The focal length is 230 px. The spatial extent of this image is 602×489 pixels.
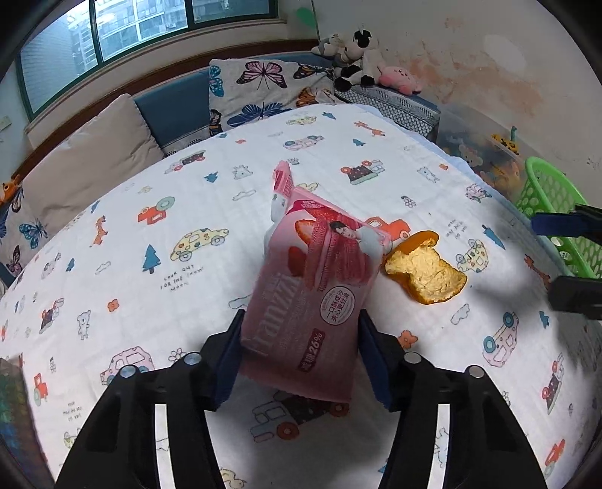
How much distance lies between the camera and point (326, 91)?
2.917 feet

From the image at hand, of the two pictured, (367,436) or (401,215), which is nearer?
(367,436)

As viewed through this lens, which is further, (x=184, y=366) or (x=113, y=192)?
(x=113, y=192)

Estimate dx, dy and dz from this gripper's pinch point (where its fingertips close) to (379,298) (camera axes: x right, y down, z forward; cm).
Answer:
(5.1, -0.8, 1.1)

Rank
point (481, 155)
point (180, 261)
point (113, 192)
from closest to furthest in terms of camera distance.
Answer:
point (180, 261)
point (113, 192)
point (481, 155)

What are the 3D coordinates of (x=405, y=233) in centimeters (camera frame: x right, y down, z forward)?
(8.4, -1.8, 17.1)

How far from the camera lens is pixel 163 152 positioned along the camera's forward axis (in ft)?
2.59

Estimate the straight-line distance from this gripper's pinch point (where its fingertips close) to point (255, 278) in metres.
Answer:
0.04

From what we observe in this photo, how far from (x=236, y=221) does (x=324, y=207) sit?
9.0 cm

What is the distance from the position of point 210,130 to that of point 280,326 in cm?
97.2

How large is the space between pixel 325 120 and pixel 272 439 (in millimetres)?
372

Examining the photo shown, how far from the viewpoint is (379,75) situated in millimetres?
804

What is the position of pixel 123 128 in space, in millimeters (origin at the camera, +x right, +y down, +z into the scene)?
(-638, -463, 555)

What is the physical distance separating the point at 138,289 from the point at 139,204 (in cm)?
11.8

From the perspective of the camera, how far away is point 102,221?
200 mm

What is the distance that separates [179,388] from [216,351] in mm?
24

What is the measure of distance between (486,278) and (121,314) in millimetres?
291

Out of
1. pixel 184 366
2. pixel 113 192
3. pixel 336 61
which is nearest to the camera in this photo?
pixel 184 366

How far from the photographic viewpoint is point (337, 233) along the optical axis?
113 mm

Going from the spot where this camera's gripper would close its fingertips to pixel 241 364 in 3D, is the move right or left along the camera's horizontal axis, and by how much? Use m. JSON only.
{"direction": "left", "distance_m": 0.026}

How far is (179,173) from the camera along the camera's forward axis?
0.778ft

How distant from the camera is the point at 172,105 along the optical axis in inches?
27.08

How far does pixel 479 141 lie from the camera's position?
20.33 inches

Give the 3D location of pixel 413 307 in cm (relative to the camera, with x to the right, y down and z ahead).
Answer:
(7.4, 3.3, 13.6)

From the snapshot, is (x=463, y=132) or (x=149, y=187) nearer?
(x=149, y=187)

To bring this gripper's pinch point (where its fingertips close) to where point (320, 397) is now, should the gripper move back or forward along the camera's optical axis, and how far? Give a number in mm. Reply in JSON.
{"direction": "back", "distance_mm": 35}

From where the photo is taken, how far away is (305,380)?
95 mm
